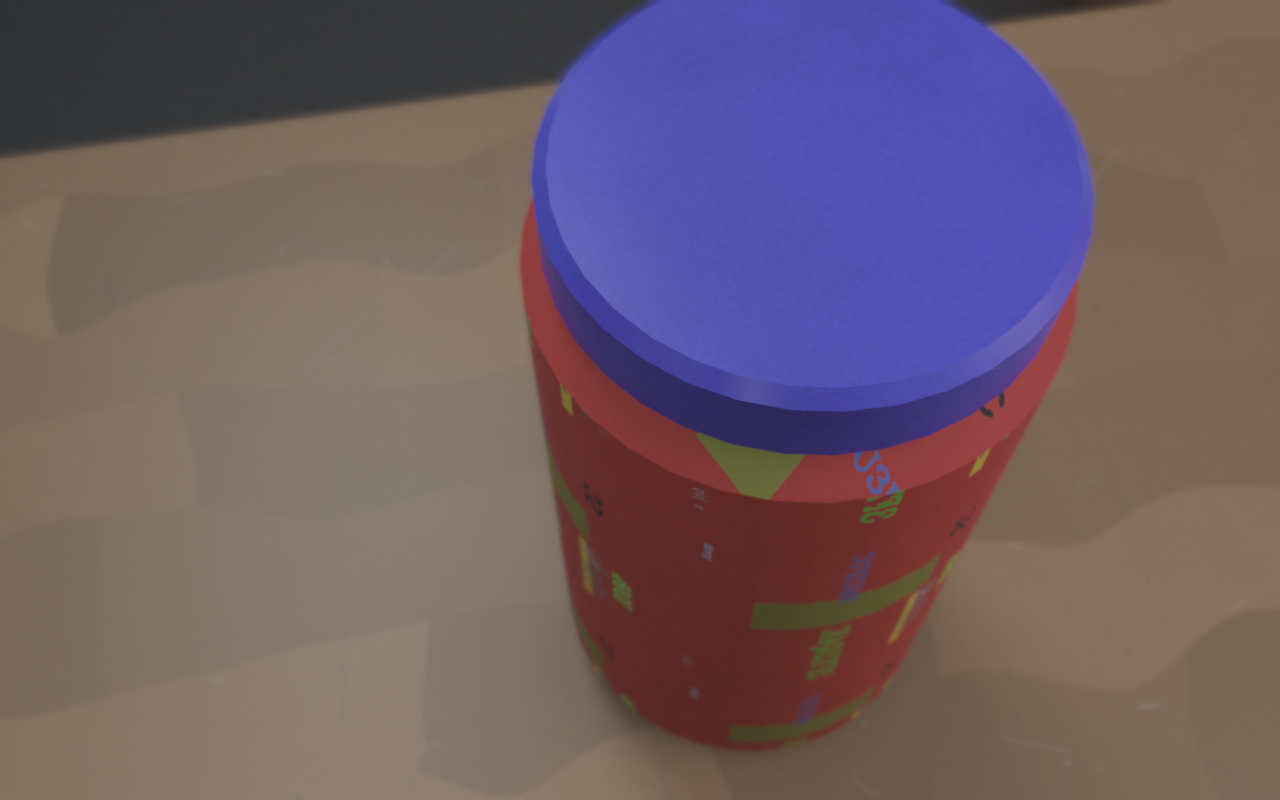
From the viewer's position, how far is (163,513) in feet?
0.991

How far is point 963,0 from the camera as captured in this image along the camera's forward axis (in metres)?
1.637

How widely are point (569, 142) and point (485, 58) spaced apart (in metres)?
1.492

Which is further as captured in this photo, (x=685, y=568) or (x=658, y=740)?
(x=658, y=740)

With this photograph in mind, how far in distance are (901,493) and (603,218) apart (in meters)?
0.051

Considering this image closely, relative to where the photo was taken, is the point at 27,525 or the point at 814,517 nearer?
the point at 814,517

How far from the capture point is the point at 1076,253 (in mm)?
157

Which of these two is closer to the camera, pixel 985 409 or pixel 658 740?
pixel 985 409

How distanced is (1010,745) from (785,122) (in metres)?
0.164

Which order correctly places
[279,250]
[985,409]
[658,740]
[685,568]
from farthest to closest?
[279,250] > [658,740] > [685,568] > [985,409]

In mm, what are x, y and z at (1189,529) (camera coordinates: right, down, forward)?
(127, 30, 298)

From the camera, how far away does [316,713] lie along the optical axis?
27.8 cm

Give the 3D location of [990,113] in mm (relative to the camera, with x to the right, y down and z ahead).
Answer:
(45, -37, 167)

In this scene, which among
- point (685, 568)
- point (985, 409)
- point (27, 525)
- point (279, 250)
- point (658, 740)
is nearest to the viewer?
point (985, 409)

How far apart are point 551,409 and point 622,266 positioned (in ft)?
0.120

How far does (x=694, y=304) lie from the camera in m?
0.153

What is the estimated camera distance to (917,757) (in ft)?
0.895

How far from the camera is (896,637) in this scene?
0.229 m

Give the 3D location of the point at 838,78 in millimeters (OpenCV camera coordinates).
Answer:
(26, -42, 170)

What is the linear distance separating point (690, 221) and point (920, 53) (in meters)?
0.042

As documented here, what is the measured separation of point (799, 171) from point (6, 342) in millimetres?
243

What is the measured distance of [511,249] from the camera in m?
0.339

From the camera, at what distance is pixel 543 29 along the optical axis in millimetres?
1617
